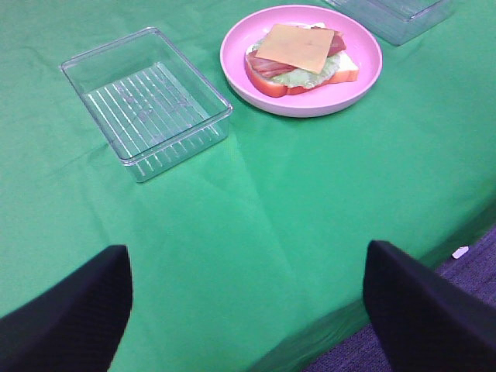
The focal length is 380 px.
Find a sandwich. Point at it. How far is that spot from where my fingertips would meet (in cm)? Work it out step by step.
Where the fingertips would meet: at (246, 269), depth ≈ 12.1 cm
Sandwich: at (297, 60), depth ≈ 49.2 cm
Forward = object depth − fingertip depth = 49.2 − 12.1 = 37.1 cm
Right of the fingertips ≈ 6.5 cm
Down from the fingertips ≈ -17.2 cm
Total distance = √(forward² + right² + down²) = √(37.1² + 6.5² + (-17.2)²) = 41.4 cm
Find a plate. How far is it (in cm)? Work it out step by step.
Position in the image: (326, 100)
Edge pixels: (220, 60), (381, 60)
Span in the image = 381 − 220 = 161 px
Real span ≈ 20.8 cm
Depth = focal length × real span ÷ span in the image = 380 × 20.8 ÷ 161 = 49.1 cm
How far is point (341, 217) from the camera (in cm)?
39.6
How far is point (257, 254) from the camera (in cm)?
37.3
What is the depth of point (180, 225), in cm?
39.3
